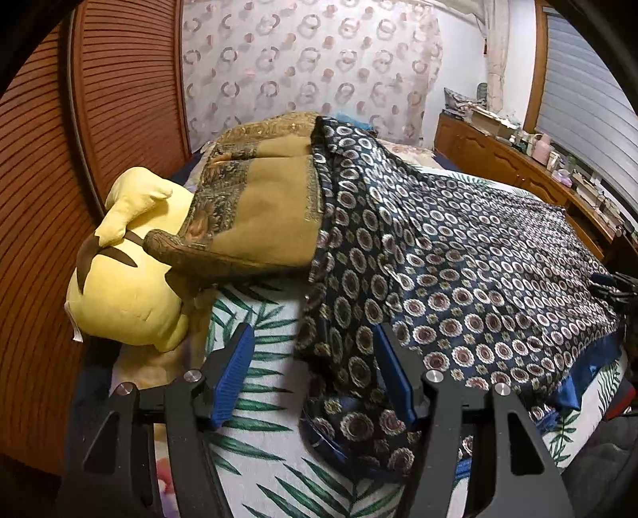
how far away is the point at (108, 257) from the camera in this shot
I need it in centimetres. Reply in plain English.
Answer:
The point at (108, 257) lies at roughly 29 centimeters from the camera.
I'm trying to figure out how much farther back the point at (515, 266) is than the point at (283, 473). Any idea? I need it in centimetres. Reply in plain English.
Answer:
Behind the point at (283, 473), at a greater camera distance, sits the point at (515, 266), by 11 centimeters.
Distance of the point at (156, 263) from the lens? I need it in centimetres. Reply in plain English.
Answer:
Measured from the camera, the point at (156, 263) is 36 centimeters away.
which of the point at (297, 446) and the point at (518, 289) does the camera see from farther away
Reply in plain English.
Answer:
From the camera's viewpoint, the farther of the point at (297, 446) and the point at (518, 289) is the point at (518, 289).
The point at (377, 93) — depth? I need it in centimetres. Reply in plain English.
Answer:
The point at (377, 93) is at a depth of 166 centimeters.
